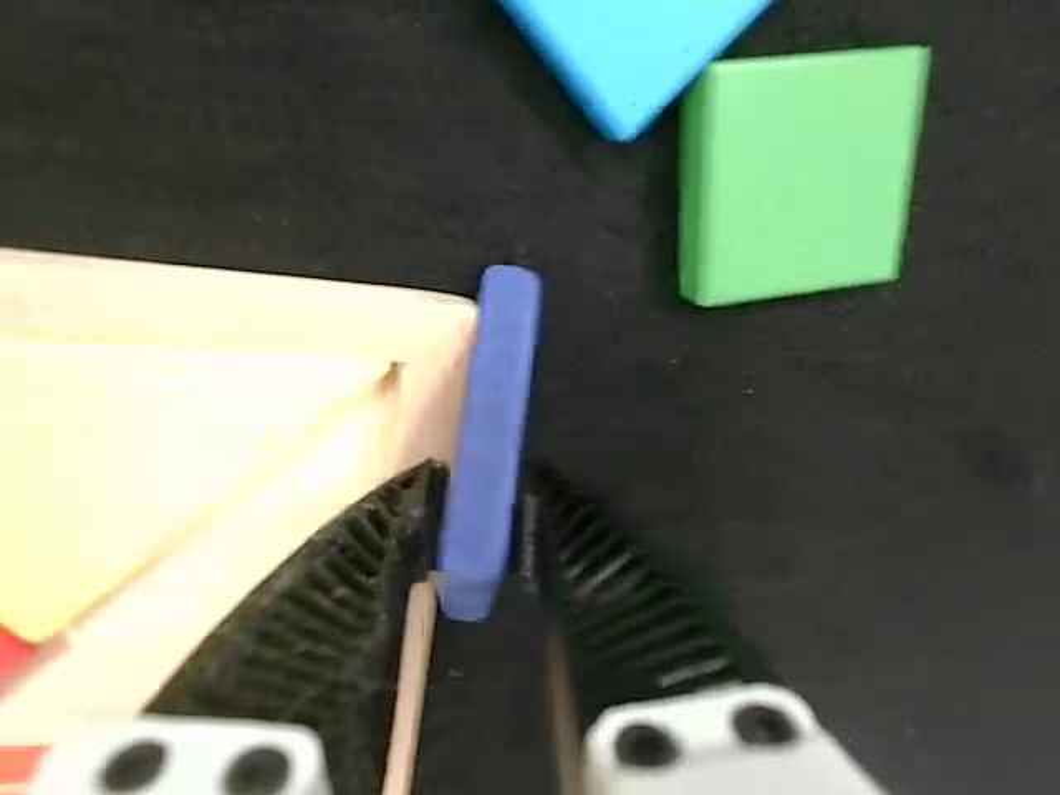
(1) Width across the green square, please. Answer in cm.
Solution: 3.9 centimeters
